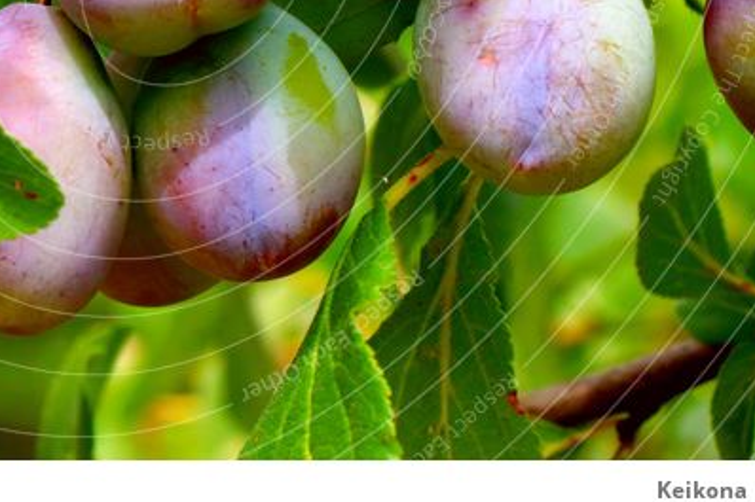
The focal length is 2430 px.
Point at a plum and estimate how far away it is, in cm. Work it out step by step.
Position in the image: (67, 144)
Edge pixels: (29, 334), (48, 8)
Span in the image = sqrt((48 - 29)**2 + (334 - 8)**2) = 327 px
Physical span ~ 4.7 cm
Depth = focal length * physical span / span in the image = 2430 * 4.7 / 327 = 34.9 cm
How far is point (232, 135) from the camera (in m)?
0.35
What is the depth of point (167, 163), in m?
0.36
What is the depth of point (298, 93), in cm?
35.6
